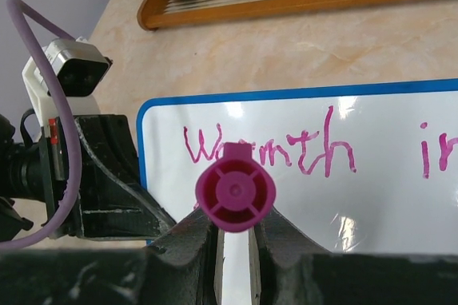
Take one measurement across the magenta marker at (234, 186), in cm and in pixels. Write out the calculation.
Actual span ≈ 1.7 cm
Endpoints: (201, 208), (264, 169)
Span in pixels = √((264 - 201)² + (208 - 169)²) = 74 px
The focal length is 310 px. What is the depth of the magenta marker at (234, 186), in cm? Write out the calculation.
Distance from the camera = focal length · actual span / span in pixels = 310 · 1.7 / 74 = 7.1 cm
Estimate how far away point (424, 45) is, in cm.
31.2
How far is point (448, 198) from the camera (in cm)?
14.7
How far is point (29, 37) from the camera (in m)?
0.18
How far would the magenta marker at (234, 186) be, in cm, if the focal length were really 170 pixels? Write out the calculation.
Distance from the camera = focal length · actual span / span in pixels = 170 · 1.7 / 74 = 3.9 cm
